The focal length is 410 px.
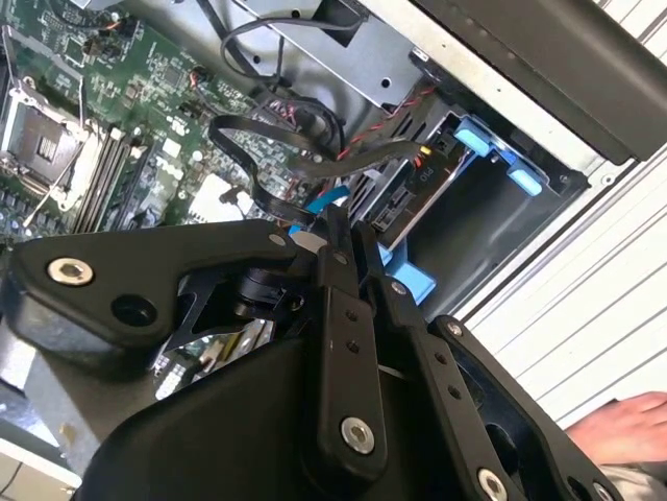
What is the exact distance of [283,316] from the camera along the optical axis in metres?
0.112

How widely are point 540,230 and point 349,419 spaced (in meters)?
0.162

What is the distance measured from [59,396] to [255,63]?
31.0cm

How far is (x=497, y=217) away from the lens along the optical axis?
24.2 cm

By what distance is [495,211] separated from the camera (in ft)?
0.817

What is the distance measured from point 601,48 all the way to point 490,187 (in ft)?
0.404

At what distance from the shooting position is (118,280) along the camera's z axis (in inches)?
2.86

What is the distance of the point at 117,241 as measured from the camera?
0.081 metres

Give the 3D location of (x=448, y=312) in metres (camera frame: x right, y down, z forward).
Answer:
(0.064, 0.035, 0.225)

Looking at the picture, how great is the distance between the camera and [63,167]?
0.370 m

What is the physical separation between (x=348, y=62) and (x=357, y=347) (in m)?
0.191

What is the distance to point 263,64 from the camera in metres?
0.321

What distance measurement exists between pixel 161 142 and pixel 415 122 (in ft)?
0.738

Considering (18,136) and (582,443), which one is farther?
(582,443)

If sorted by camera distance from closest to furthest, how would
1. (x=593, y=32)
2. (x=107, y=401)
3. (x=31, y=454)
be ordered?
(x=107, y=401), (x=593, y=32), (x=31, y=454)

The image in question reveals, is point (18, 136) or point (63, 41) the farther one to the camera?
point (18, 136)

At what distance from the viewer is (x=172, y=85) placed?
32.6 centimetres

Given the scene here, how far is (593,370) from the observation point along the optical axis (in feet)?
1.367

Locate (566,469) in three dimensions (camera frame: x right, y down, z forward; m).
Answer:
(0.047, 0.044, 0.081)

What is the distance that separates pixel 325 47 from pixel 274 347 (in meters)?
0.195

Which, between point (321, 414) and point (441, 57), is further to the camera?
point (441, 57)

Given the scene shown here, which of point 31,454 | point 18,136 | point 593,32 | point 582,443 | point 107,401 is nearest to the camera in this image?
point 107,401

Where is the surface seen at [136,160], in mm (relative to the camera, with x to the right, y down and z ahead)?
(-163, -73, 340)
